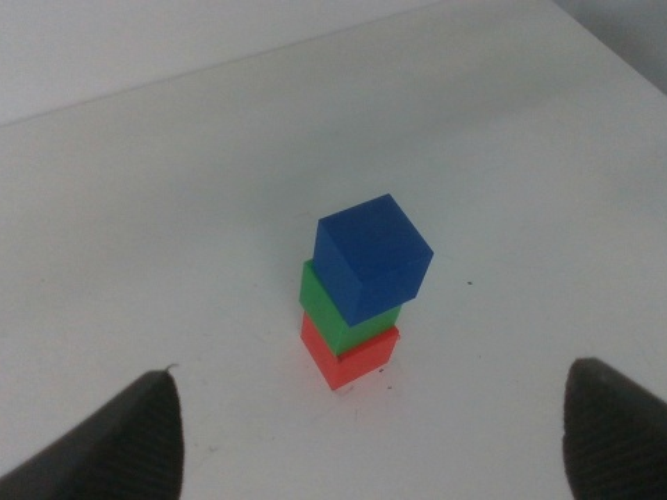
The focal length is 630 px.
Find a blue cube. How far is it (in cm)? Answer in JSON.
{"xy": [371, 249], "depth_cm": 36.0}
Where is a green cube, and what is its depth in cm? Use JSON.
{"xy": [343, 338], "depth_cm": 40.5}
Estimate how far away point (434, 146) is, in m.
0.616
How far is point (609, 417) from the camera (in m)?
0.098
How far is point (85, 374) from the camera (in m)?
0.447
